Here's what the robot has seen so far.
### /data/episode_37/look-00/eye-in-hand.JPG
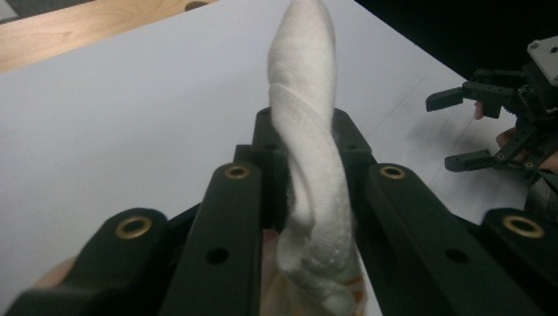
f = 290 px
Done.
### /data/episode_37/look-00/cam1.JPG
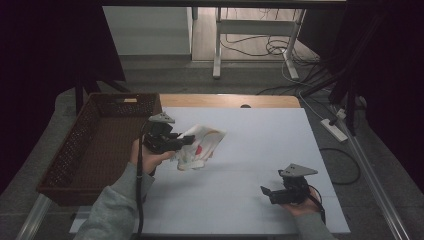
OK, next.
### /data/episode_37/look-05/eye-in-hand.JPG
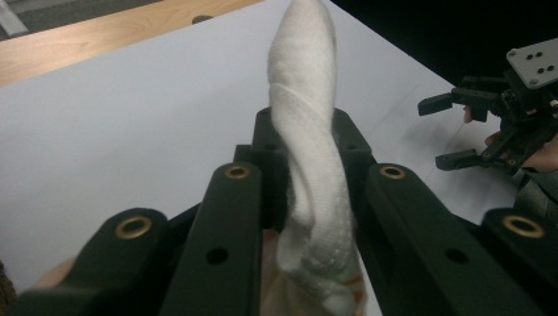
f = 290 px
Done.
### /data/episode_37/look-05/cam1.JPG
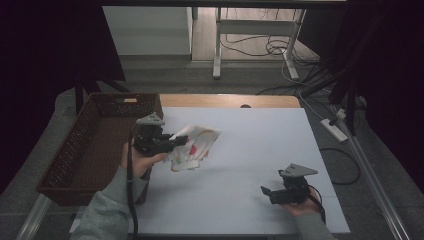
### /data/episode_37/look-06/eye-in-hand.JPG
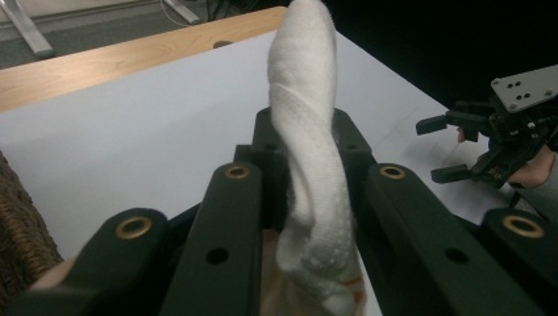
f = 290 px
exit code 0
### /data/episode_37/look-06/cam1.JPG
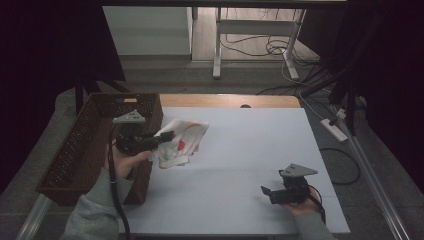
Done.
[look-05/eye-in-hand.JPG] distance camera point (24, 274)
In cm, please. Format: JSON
{"value_cm": 21.1}
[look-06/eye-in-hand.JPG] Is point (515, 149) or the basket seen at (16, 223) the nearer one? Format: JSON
{"value": "basket seen at (16, 223)"}
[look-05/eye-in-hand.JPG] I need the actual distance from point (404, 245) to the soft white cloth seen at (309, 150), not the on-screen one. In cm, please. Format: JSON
{"value_cm": 3.7}
